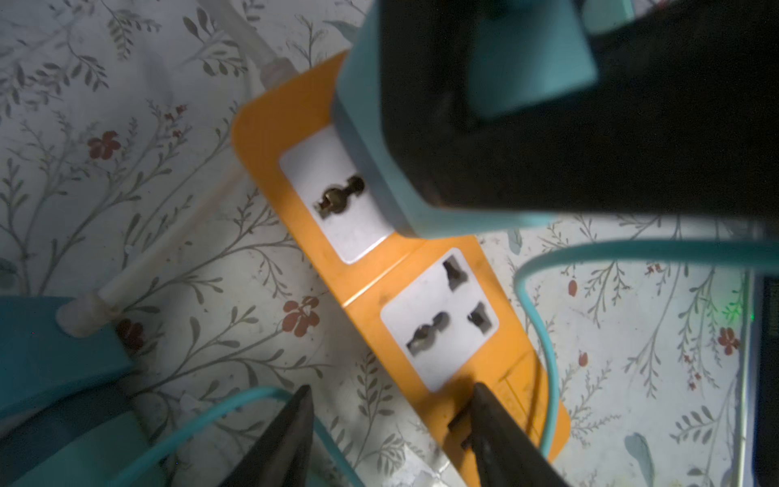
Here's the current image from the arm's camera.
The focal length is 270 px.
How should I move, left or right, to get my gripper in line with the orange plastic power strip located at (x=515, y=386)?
right
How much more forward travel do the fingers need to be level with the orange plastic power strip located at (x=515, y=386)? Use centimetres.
0.7
